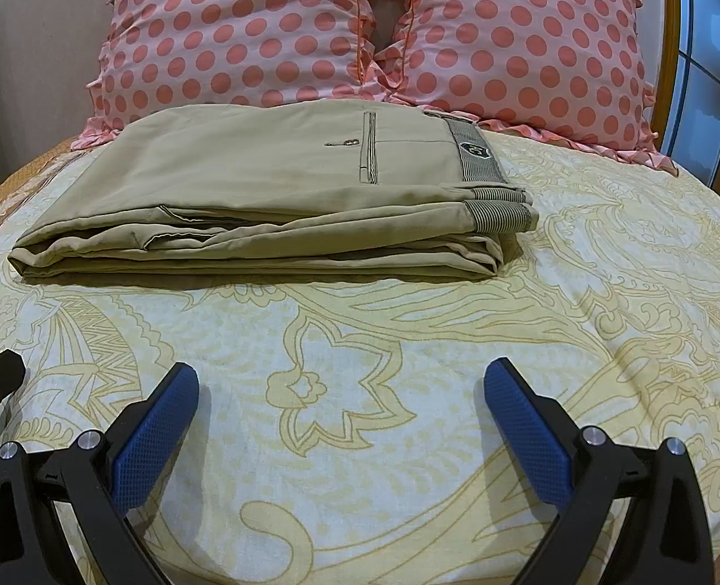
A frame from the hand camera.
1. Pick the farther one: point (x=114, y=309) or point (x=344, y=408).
point (x=114, y=309)
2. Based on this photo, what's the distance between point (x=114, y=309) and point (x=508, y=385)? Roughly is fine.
202 millimetres
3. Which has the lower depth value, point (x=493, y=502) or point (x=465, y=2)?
point (x=493, y=502)
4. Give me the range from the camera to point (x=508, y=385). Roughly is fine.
108 millimetres
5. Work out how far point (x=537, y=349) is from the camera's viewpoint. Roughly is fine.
149 millimetres
